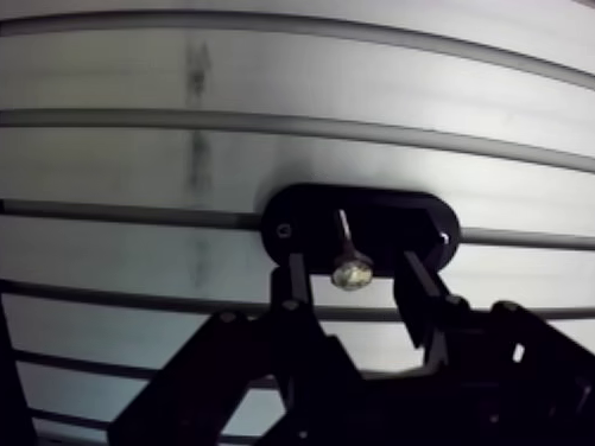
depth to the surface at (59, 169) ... 0.213 meters.
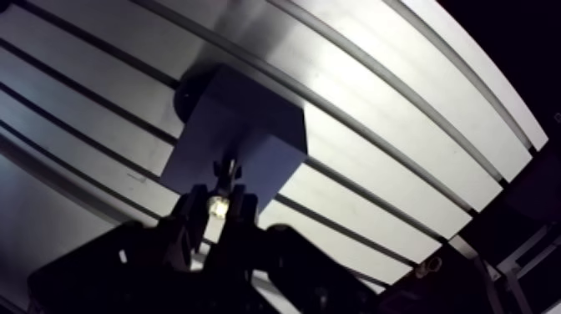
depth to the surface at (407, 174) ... 0.286 meters.
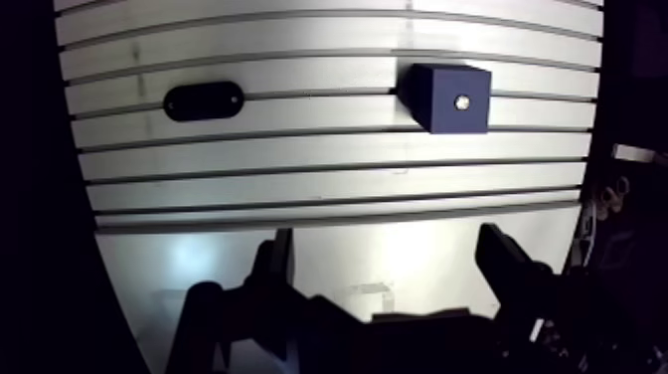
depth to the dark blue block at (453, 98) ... 0.400 meters.
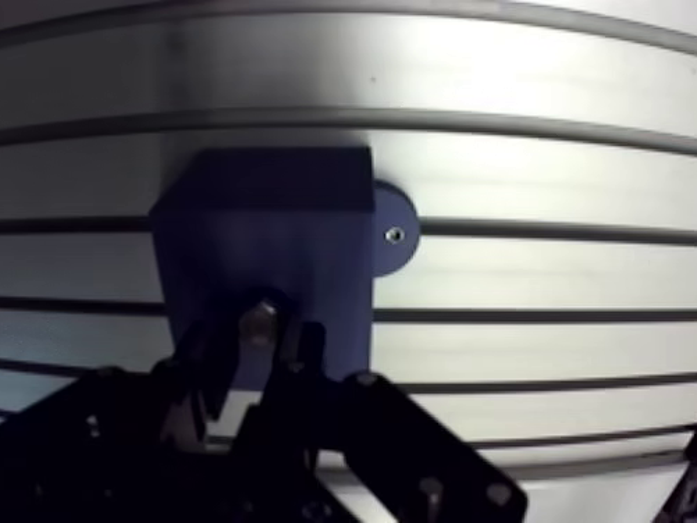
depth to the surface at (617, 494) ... 0.328 meters.
